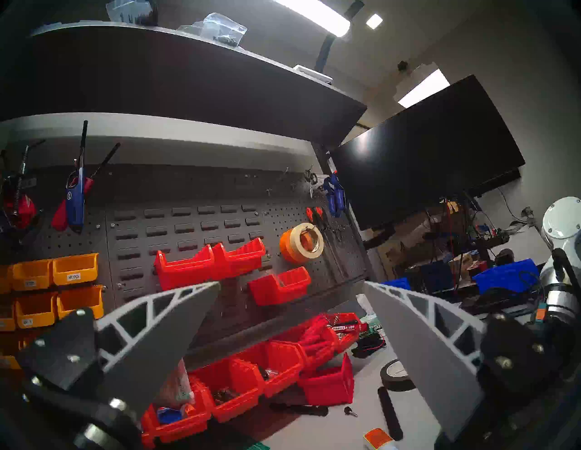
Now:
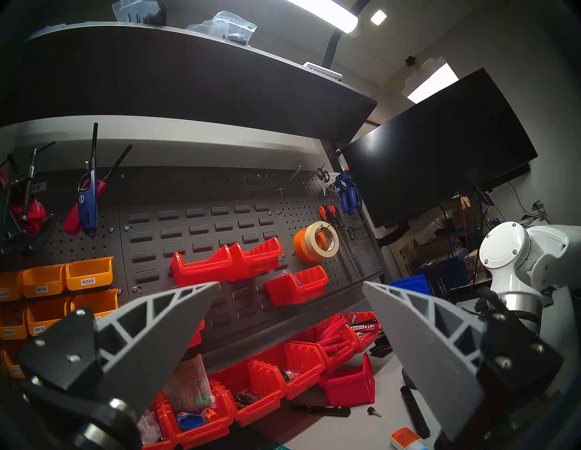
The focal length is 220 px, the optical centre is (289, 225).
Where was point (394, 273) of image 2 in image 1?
[380, 276]
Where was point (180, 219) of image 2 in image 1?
[166, 217]
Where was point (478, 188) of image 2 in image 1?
[466, 194]
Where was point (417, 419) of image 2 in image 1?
[390, 420]
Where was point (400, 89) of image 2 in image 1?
[391, 94]
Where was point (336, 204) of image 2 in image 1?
[324, 206]
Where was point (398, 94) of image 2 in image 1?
[389, 99]
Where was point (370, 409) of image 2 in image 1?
[347, 409]
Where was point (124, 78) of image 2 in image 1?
[115, 76]
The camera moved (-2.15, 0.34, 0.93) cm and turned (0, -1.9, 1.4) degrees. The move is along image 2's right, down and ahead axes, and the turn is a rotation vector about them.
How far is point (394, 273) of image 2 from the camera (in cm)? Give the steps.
Match in image 1: (380, 276)
Lens distortion: small
With the camera's turn undone = (380, 276) rotated by (0, 1.9, -1.4) degrees = (390, 274)
Shift in x = 390 - 394 = -4 px, too small to triangulate
Estimated depth ≈ 115.4 cm
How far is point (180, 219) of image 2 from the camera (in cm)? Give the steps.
Match in image 1: (166, 217)
Lens distortion: small
With the camera's turn undone = (166, 217) rotated by (0, 1.9, -1.4) degrees = (175, 220)
Shift in x = 175 - 180 = -5 px, too small to triangulate
Estimated depth ≈ 58.7 cm
